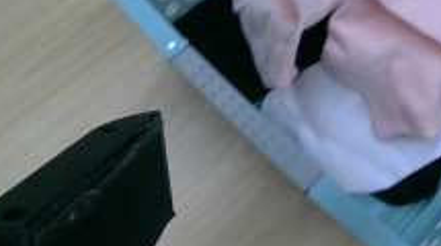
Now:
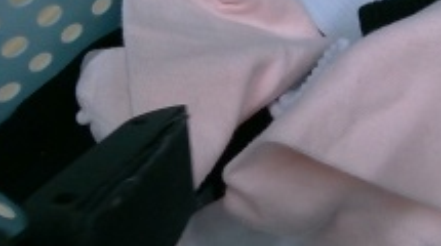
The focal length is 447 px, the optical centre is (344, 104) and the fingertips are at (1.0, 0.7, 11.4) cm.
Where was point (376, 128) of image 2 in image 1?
out of view
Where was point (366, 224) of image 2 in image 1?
[409, 66]
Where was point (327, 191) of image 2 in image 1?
[387, 40]
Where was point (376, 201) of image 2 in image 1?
[415, 51]
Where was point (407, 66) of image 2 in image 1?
out of view
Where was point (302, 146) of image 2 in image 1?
out of view
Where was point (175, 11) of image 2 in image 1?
out of view
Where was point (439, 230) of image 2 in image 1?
out of view
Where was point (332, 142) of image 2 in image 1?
out of view
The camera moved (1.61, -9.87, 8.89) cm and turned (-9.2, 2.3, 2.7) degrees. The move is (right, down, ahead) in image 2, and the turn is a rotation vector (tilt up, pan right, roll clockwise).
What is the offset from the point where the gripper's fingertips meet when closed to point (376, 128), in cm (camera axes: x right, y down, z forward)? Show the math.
Match in image 1: out of view, so can't triangulate
Depth ≈ 13.0 cm
Right of the camera = (x − centre x) × depth / focal length = (376 − 344) × 13.0 / 447 = 0.9 cm
Down from the camera = (y − centre y) × depth / focal length = (128 − 104) × 13.0 / 447 = 0.7 cm
Offset = (right, down, depth) − fingertips = (0.9, 0.7, 13.0) − (1.0, 0.7, 11.4) = (-0.1, 0.0, 1.6) cm
Between the fingers? no
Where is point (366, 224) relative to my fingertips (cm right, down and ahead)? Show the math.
Match in image 1: (409, 66)
Lens distortion: small
Without the rotation = (409, 66) rotated by (9.2, -2.3, -2.7) degrees = (389, -10)
Disparity in y = -10 − 224 = -234 px
Pixels from centre = -10 − 104 = -114 px
Depth = (focal length × move down − pixels from centre × move ahead) / disparity = (447 × (-9.87) − (-114) × 8.89) / (-234) = (-4411.89 − (-1013.46)) / (-234) = -3398.43 / (-234) = 14.5 cm
Right of the camera = (x − centre x) × depth / focal length = (366 − 344) × 14.5 / 447 = 0.7 cm
Down from the camera = (y − centre y) × depth / focal length = (224 − 104) × 14.5 / 447 = 3.9 cm
Offset = (right, down, depth) − fingertips = (0.7, 3.9, 14.5) − (1.0, 0.7, 11.4) = (-0.3, 3.2, 3.1) cm
Between the fingers? no
